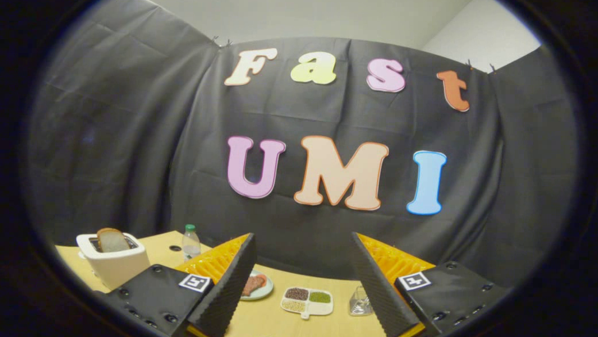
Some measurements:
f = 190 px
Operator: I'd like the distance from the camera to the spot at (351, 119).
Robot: approximately 767 millimeters
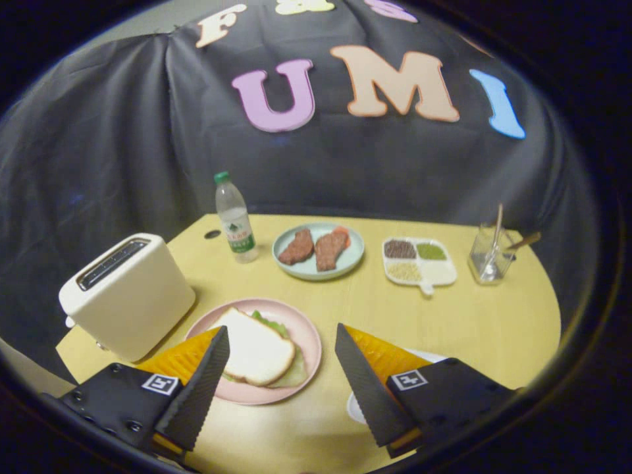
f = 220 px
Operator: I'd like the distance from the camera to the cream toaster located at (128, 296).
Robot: approximately 215 millimeters
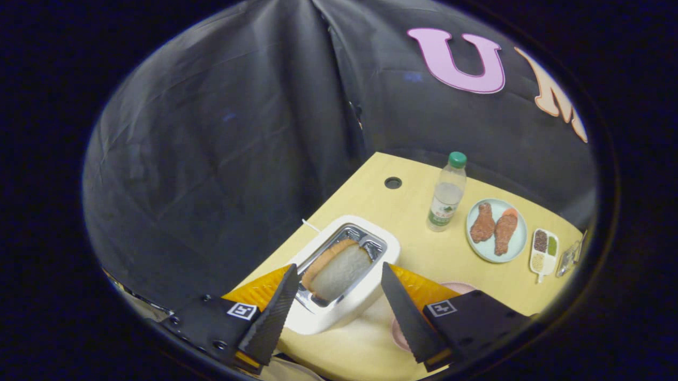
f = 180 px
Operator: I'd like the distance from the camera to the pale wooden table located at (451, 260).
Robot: approximately 308 millimeters
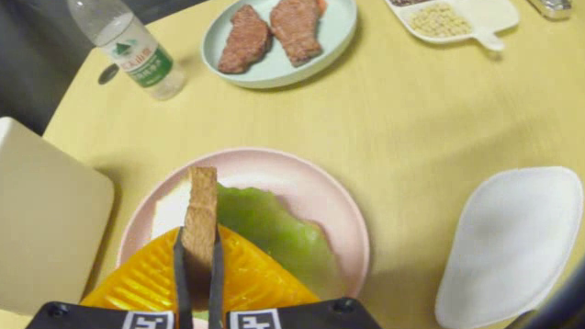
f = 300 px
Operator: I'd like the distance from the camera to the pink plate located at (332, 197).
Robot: approximately 224 millimeters
